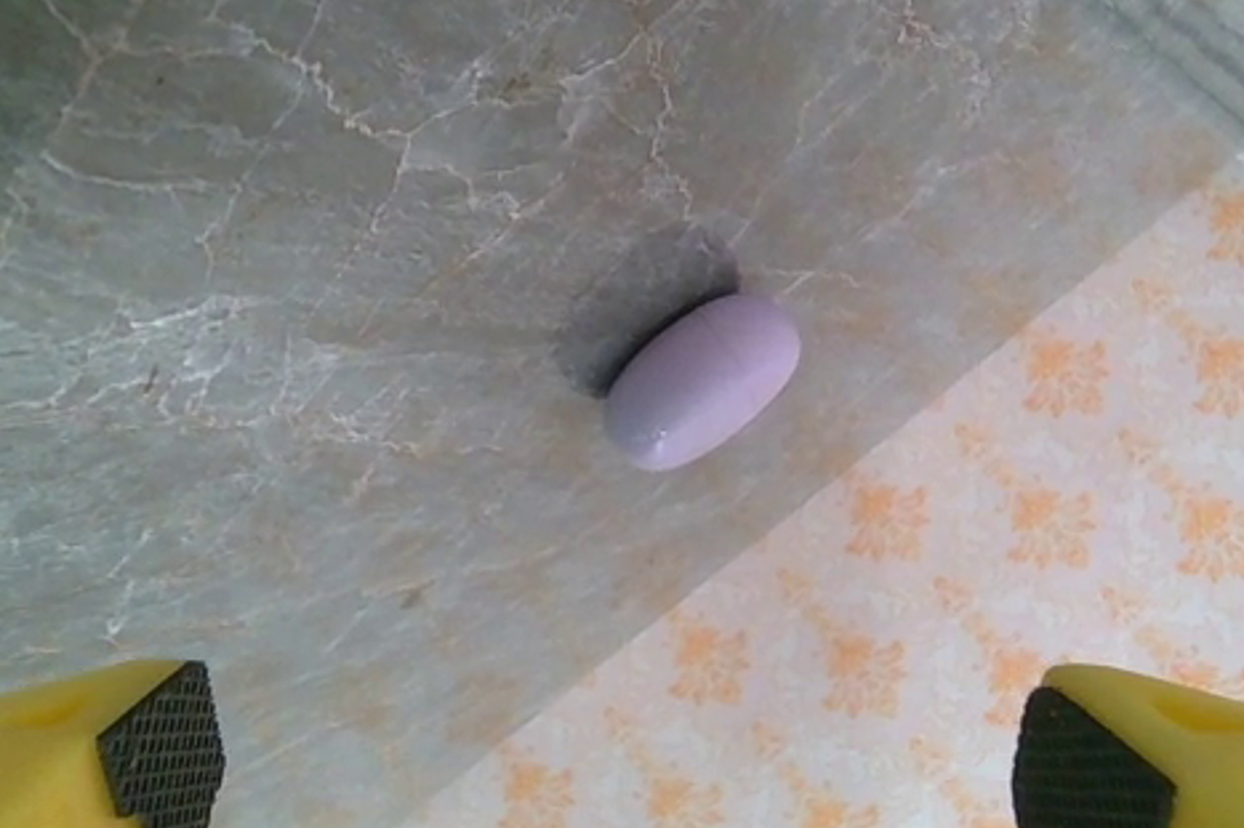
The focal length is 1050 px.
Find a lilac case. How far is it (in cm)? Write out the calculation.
Position in the image: (712, 371)
Edge pixels: (628, 454), (777, 305)
Size in pixels = sqrt((777 - 628)**2 + (454 - 305)**2) = 211 px
Physical size ~ 4.6 cm
Depth = focal length * physical size / size in pixels = 1050 * 4.6 / 211 = 22.9 cm
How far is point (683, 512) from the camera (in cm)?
40.7
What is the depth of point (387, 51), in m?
0.113
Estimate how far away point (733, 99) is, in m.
0.169
